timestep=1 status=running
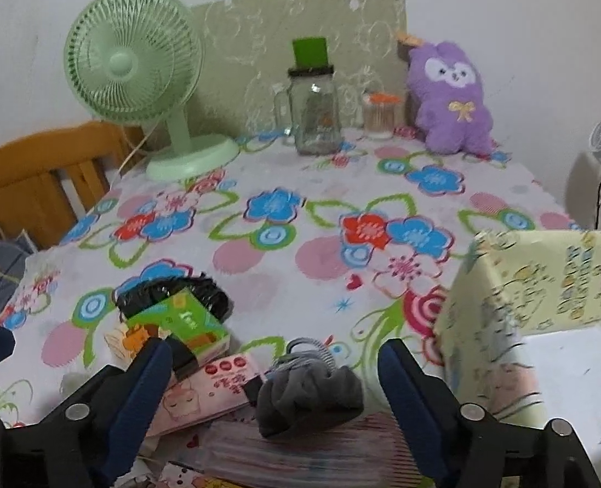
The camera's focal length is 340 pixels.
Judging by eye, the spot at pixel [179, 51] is 371mm from the camera.
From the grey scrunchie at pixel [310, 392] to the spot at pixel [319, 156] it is 416mm.
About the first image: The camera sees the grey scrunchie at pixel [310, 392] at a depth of 158mm.
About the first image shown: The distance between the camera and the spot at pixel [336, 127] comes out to 497mm.
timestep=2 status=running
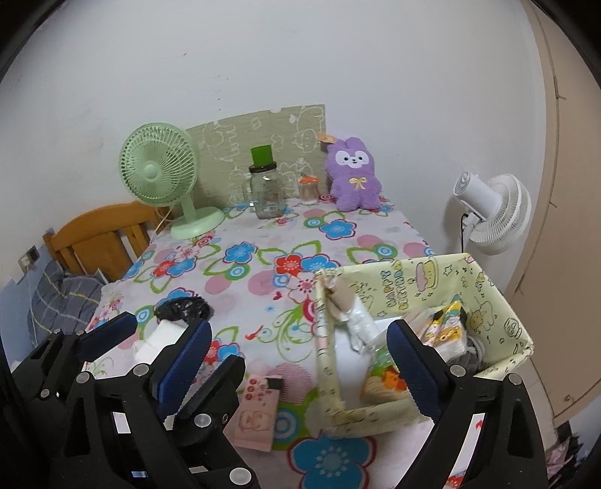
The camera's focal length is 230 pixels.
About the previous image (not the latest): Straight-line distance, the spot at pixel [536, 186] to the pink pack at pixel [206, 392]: 483mm.
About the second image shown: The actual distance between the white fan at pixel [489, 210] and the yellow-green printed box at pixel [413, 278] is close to 558mm.
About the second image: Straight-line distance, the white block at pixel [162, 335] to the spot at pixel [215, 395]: 258mm.
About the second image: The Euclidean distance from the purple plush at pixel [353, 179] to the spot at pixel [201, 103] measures 493mm.
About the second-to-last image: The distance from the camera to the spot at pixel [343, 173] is 460mm.
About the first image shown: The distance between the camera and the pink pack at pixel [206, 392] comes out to 195mm.
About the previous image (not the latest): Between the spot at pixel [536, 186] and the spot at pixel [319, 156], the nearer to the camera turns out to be the spot at pixel [536, 186].
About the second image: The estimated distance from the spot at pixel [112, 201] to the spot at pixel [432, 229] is 1243mm.
